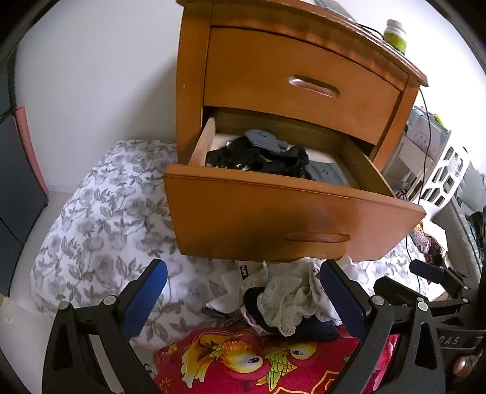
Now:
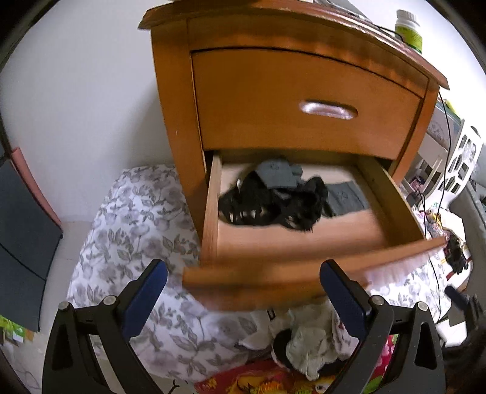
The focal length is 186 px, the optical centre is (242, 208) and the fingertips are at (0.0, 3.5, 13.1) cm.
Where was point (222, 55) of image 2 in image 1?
[233, 32]
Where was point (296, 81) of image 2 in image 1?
[288, 60]
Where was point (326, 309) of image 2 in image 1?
[304, 262]
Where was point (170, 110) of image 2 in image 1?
[184, 68]
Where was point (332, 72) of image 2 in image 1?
[319, 57]
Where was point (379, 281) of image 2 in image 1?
[358, 236]
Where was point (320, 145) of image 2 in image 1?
[305, 117]
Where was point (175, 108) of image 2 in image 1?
[187, 67]
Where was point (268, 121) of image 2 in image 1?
[261, 89]
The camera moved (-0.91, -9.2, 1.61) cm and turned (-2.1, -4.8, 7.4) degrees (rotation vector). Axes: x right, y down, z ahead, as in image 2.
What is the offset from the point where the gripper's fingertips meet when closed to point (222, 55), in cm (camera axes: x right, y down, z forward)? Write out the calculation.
In image 1: (233, 32)
Lens distortion: too large to triangulate
Depth ≈ 16.3 cm
Right of the camera ≈ -2.4 cm
Down from the camera ≈ -18.1 cm
Offset = (right, down, depth) - fingertips = (-2.4, -18.1, 16.3) - (0.0, 3.5, 13.1) = (-2.4, -21.6, 3.2) cm
Between the fingers? no
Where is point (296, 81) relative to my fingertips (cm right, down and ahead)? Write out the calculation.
In image 1: (288, 60)
Lens distortion: too large to triangulate
Depth ≈ 19.2 cm
Right of the camera ≈ 6.9 cm
Down from the camera ≈ -16.3 cm
Offset = (right, down, depth) - fingertips = (6.9, -16.3, 19.2) - (0.0, 3.5, 13.1) = (6.9, -19.8, 6.1) cm
Between the fingers? no
